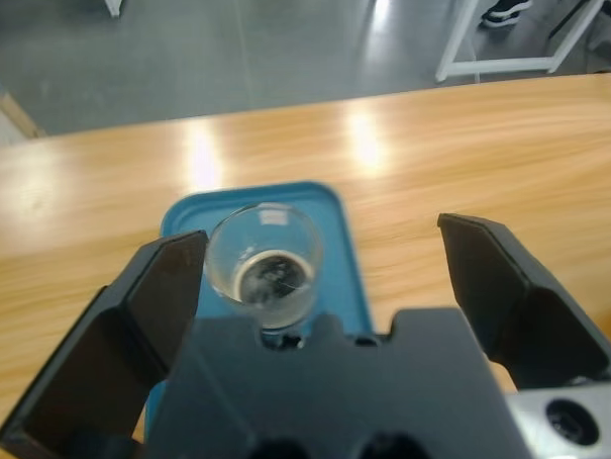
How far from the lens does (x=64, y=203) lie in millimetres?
311

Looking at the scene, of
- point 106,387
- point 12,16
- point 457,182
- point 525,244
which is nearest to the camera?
point 106,387

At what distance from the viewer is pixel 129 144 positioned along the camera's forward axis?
35.4cm

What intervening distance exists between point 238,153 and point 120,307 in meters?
0.29

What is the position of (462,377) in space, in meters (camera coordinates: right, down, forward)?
(0.024, 0.023, 0.044)

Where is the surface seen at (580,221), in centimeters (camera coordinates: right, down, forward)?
(27.5, -0.8, 28.7)

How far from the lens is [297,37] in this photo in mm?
1890

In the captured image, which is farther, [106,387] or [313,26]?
[313,26]

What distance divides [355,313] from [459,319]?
0.20 meters

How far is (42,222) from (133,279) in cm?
30.5

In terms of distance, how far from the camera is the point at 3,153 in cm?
35.0

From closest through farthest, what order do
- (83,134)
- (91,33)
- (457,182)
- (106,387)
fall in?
(106,387) < (457,182) < (83,134) < (91,33)

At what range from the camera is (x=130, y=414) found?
74mm

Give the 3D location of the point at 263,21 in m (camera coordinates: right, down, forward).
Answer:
(-0.264, -1.299, 1.994)

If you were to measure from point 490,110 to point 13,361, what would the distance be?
54.4 cm

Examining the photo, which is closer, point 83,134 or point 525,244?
point 525,244

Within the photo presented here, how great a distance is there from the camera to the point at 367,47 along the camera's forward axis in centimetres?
183.5

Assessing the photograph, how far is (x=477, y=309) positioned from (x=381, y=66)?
6.341 ft

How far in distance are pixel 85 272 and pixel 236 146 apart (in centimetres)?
19.4

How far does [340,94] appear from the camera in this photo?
1.60m

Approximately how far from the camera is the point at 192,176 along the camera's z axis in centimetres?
32.7

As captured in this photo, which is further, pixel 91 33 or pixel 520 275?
pixel 91 33

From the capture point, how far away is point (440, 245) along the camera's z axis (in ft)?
0.91
